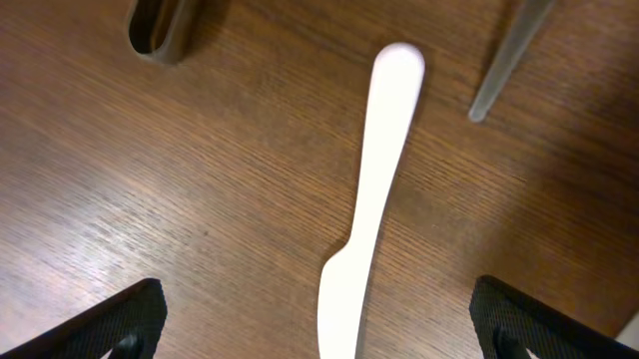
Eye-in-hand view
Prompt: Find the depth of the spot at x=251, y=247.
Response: 7in

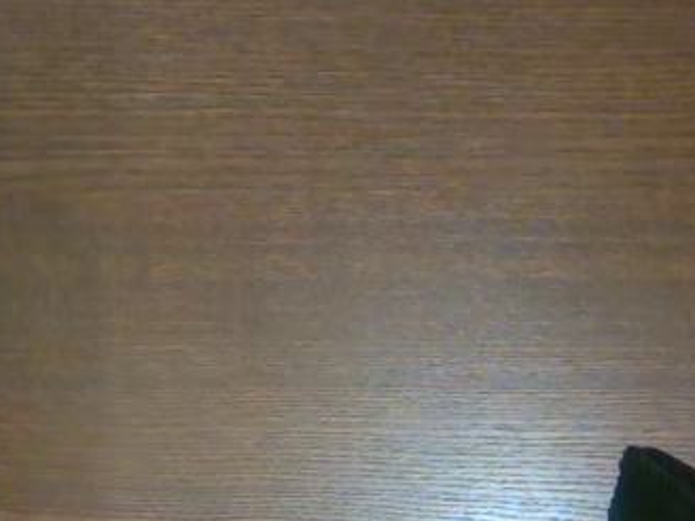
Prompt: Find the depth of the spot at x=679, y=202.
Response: 12in

